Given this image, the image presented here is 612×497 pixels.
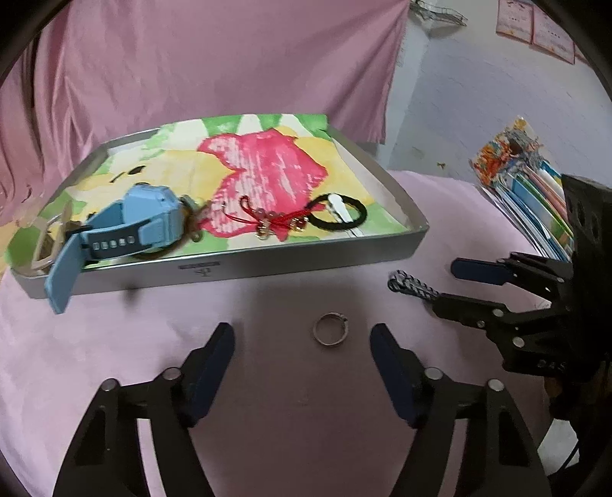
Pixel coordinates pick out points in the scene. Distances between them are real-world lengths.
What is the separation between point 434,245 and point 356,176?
11.6 cm

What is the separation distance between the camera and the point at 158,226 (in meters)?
0.120

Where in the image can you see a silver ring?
(330, 328)

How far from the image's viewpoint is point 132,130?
1.845ft

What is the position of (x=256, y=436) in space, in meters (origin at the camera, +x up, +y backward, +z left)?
(-0.082, -0.090, 0.022)

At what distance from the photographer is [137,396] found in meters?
0.058

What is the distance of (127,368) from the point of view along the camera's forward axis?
3.71 inches

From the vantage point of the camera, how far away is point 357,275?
164mm

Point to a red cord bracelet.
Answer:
[268, 222]

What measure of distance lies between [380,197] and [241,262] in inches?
6.15

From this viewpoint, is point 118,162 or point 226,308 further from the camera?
point 118,162

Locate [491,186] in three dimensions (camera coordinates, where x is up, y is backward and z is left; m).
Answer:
(0.324, -0.692, -0.771)

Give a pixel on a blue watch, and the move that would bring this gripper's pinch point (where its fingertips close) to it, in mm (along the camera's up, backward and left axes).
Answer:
[126,226], offset (57, 28, 98)

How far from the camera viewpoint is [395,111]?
3.292ft

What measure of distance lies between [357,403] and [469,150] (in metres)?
1.127

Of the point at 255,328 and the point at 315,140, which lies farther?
the point at 315,140

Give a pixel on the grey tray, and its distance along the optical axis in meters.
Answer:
[268,264], 0.137 meters

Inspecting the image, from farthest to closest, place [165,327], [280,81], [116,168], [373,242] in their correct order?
[280,81], [116,168], [373,242], [165,327]

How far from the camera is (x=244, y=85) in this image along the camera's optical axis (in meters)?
0.658

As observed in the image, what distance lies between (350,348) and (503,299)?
189 millimetres

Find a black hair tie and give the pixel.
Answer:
(339,212)

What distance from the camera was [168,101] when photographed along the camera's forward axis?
57.5 centimetres
